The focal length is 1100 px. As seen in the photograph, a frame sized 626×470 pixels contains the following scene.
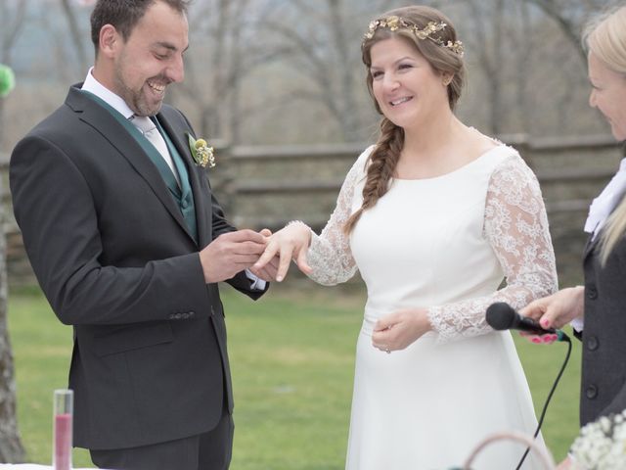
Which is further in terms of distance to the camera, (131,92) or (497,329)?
(131,92)

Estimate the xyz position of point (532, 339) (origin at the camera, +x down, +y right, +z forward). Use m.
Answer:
(0.27, 0.58, 2.89)

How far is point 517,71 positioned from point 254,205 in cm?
774

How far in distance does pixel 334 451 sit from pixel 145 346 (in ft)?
13.0

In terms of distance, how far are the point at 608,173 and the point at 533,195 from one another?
463 inches

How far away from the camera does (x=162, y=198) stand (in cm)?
327

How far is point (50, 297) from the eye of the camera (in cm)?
318

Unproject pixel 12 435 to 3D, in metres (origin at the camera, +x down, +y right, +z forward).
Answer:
(1.02, -1.53, 5.59)

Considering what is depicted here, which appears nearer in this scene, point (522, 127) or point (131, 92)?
point (131, 92)

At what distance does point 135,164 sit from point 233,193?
1110 centimetres

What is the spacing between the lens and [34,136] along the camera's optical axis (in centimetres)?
316

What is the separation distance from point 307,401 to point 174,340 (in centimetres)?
526

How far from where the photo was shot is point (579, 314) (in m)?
2.94

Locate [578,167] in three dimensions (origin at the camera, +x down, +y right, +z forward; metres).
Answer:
(-0.91, 3.59, 14.88)

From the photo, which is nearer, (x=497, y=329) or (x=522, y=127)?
(x=497, y=329)

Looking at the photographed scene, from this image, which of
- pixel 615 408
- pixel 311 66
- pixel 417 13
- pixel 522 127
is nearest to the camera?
pixel 615 408

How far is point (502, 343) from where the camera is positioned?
137 inches

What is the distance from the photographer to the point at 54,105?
22.8 m

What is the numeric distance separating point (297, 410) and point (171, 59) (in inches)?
204

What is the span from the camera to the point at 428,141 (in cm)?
356

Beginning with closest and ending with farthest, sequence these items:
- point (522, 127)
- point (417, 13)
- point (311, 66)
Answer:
point (417, 13), point (522, 127), point (311, 66)

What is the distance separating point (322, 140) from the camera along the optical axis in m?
22.5

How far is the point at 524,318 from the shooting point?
272 cm
